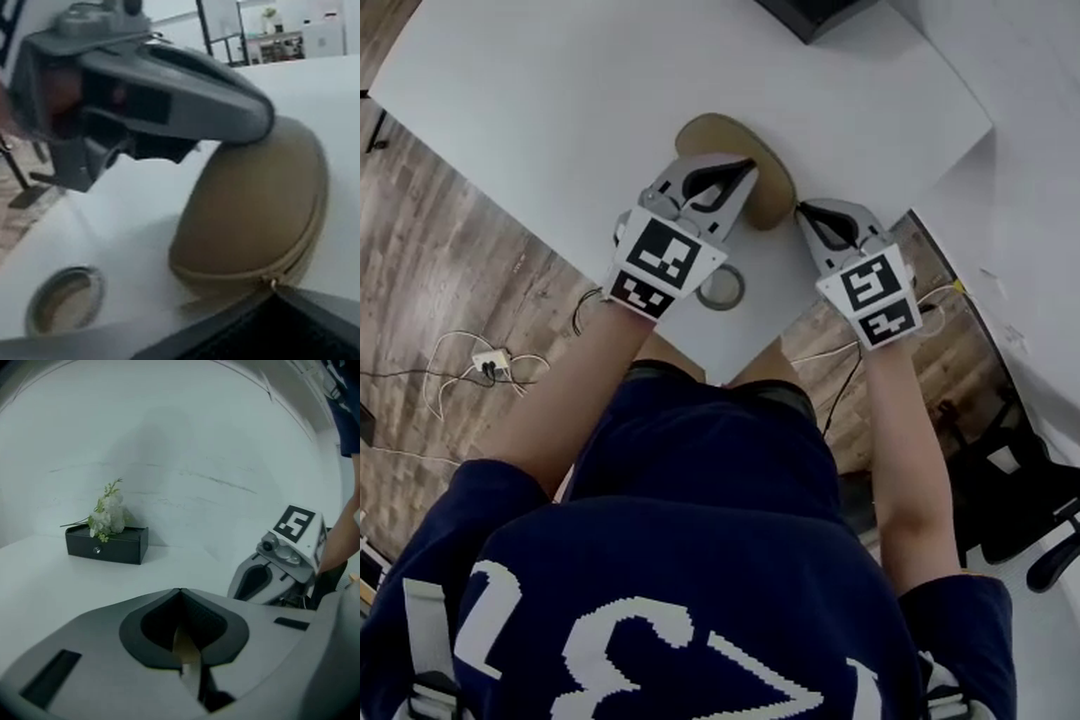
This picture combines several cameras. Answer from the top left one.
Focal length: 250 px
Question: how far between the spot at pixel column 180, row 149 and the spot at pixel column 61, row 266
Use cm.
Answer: It comes to 13.9 cm.

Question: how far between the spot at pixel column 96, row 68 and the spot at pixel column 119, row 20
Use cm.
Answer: It comes to 4.8 cm.

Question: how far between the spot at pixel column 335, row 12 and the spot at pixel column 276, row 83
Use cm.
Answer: It comes to 145.8 cm.

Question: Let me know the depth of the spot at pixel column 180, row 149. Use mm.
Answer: I'd say 200 mm.

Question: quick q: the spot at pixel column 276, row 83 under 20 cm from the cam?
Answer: no

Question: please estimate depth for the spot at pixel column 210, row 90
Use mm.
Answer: That's 127 mm.

